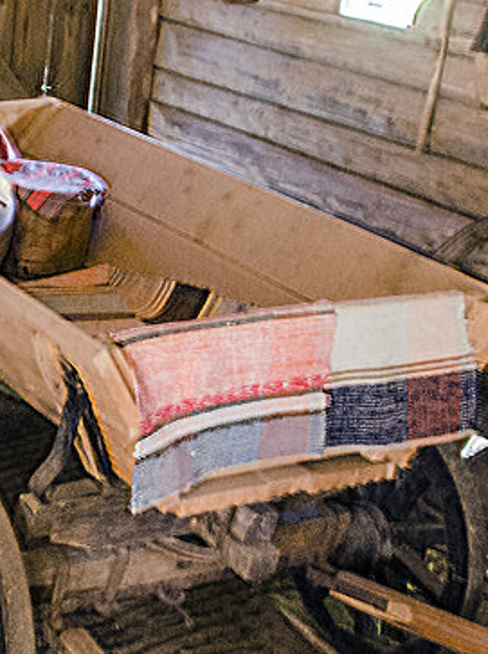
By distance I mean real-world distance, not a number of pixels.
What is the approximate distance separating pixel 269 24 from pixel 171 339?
12.9 ft

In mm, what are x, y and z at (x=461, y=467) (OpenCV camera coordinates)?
(715, 463, 4257)

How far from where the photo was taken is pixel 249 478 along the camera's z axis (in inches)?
144

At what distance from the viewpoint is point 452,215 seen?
5855 millimetres

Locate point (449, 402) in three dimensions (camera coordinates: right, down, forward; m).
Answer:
(0.62, 0.23, 3.90)

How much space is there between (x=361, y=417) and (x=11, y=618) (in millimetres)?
1134

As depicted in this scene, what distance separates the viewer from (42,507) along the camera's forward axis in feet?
12.0

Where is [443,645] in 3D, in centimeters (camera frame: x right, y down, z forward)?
(64, 102, 410)

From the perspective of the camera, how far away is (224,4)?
710 cm

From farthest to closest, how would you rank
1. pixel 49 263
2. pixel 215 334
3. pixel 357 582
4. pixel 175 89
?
pixel 175 89 → pixel 49 263 → pixel 357 582 → pixel 215 334

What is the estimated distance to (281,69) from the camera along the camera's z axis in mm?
6744

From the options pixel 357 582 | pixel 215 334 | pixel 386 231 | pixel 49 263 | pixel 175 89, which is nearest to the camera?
pixel 215 334

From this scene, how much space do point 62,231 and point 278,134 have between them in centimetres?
196

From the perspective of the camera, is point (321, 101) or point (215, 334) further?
point (321, 101)

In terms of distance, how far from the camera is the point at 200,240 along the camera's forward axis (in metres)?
5.29

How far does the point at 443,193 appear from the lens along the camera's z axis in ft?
19.3

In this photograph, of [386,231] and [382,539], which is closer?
[382,539]

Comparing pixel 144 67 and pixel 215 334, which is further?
pixel 144 67

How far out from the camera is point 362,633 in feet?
15.0

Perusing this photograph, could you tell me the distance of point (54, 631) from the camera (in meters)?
3.78

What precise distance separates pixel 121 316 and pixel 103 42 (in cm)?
359

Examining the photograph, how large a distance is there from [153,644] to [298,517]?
90 cm

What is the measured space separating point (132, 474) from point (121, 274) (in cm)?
209
